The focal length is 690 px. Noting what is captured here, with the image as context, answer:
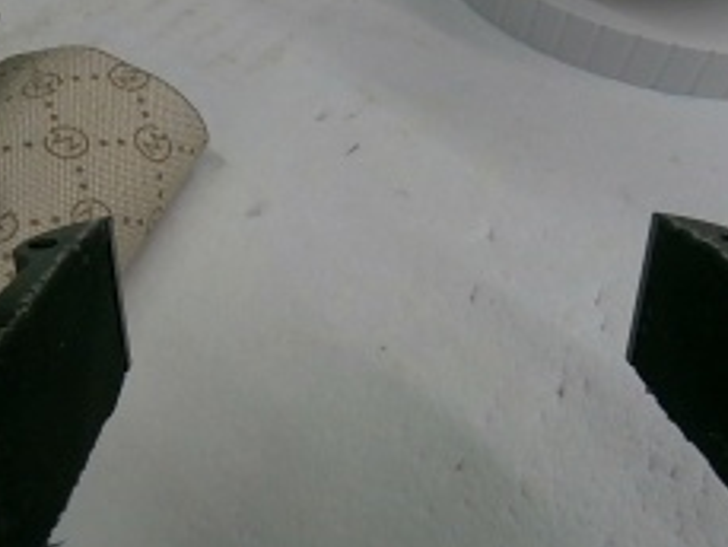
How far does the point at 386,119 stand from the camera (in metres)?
0.189

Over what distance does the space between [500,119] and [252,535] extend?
129 mm

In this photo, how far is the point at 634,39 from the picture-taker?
0.659 ft

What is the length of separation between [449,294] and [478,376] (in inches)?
0.83

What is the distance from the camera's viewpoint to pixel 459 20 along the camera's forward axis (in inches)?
8.69

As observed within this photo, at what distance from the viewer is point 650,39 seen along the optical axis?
0.655 ft

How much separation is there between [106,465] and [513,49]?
0.543 feet

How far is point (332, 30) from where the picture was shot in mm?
212

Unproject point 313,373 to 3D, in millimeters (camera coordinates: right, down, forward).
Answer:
(-11, 20, 140)

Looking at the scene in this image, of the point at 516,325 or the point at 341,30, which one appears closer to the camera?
the point at 516,325

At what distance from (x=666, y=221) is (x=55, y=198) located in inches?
4.21

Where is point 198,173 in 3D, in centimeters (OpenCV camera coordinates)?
(-4.1, -2.5, 17.1)

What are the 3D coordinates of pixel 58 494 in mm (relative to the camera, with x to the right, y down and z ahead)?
(-37, 27, 81)

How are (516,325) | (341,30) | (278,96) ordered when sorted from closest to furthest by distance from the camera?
(516,325) < (278,96) < (341,30)

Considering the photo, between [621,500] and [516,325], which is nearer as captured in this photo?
[621,500]

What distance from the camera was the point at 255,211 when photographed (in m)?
0.165

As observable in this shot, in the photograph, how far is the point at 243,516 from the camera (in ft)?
0.397

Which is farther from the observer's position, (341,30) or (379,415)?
(341,30)

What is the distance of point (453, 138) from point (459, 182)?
0.016m

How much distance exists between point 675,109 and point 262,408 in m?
0.148

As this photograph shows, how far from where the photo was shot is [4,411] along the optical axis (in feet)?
0.234

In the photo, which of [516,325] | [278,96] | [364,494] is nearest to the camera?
[364,494]

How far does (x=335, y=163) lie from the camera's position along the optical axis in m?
0.177
